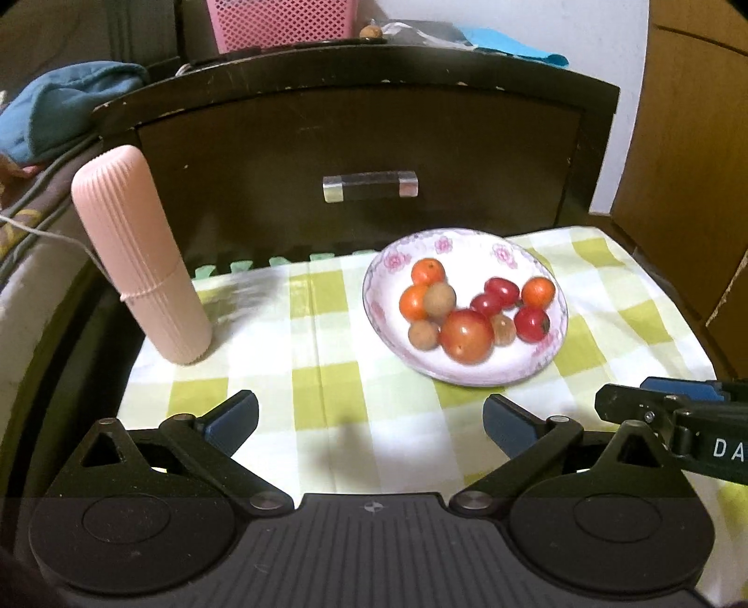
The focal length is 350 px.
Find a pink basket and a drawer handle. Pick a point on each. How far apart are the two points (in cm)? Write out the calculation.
Pink basket: at (280, 23), depth ≈ 36.5 cm
Drawer handle: at (369, 185), depth ≈ 31.7 cm
Gap across the image ≈ 33.3 cm
Depth gap = 36.5 - 31.7 = 4.8 cm
Distance = √(gap across the image² + depth gap²) = √(33.3² + 4.8²) = 33.6 cm
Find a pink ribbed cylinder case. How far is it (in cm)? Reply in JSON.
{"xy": [140, 252], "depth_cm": 19.8}
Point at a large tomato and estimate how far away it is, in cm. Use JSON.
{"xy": [466, 336], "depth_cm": 26.1}
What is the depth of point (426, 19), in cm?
49.1
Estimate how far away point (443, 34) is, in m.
0.338
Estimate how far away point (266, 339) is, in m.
0.310
